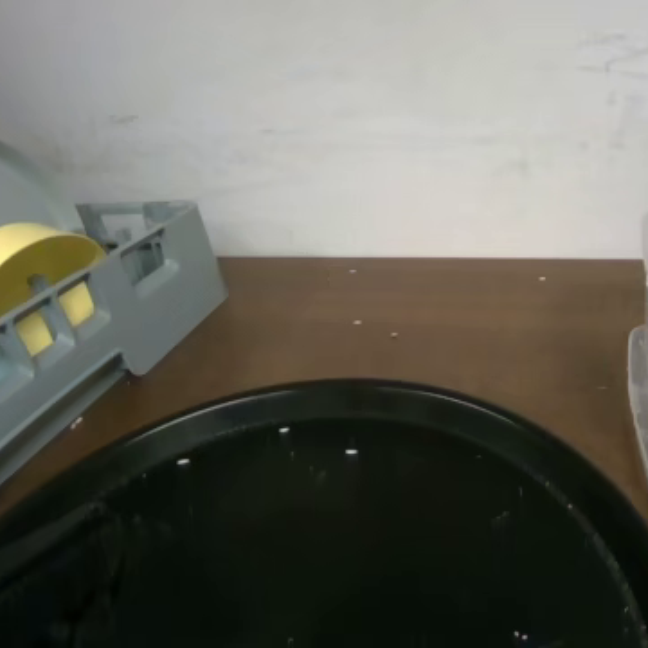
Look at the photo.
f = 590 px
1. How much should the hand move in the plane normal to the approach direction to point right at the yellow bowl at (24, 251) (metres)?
left 0.274 m and down 0.057 m
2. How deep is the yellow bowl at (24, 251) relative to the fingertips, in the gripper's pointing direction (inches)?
roughly 13.1 in
